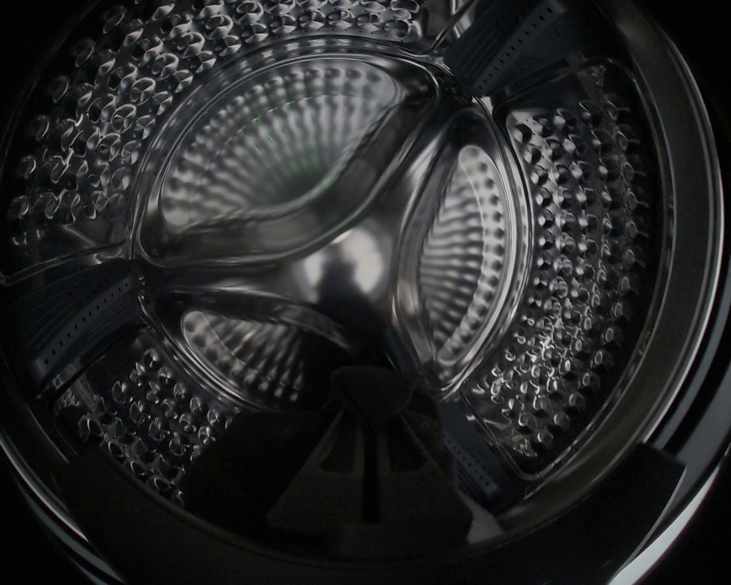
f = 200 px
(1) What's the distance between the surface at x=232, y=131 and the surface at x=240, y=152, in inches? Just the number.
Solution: 1.0
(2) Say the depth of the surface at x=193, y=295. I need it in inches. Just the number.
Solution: 6.8
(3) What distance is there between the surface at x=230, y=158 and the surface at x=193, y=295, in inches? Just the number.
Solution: 5.8
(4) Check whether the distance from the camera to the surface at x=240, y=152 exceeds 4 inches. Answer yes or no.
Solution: yes
